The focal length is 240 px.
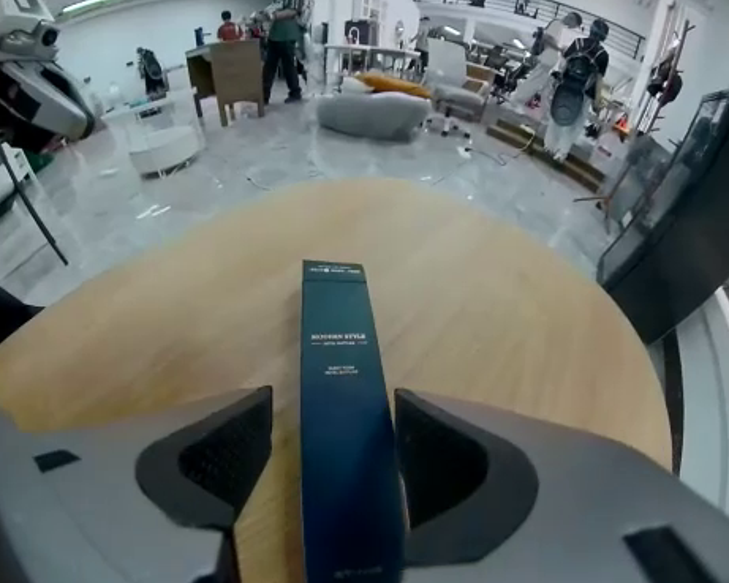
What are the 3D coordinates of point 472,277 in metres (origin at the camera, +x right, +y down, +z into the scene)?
(0.090, -0.011, 0.193)

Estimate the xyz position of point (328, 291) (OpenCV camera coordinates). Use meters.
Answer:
(-0.019, 0.000, 0.121)

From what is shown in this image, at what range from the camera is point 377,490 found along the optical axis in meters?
0.08

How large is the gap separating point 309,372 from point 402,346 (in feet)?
0.21

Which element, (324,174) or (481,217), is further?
(324,174)

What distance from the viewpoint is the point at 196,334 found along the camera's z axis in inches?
5.03

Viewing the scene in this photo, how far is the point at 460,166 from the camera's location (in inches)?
58.41

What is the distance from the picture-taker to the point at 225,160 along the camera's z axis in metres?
1.19

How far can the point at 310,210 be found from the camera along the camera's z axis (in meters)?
0.22

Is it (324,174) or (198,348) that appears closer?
(198,348)

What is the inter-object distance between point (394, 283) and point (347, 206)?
0.11 m

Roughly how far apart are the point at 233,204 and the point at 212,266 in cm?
95.6

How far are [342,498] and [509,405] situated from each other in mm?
113

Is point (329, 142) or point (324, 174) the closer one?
point (324, 174)

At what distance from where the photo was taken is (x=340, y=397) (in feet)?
0.33

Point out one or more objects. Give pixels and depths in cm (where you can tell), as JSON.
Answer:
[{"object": "black cabinet", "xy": [699, 210]}, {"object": "long dark blue box", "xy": [343, 432], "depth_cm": 9.2}]

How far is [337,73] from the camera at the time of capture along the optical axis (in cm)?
336.8

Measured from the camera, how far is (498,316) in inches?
6.73
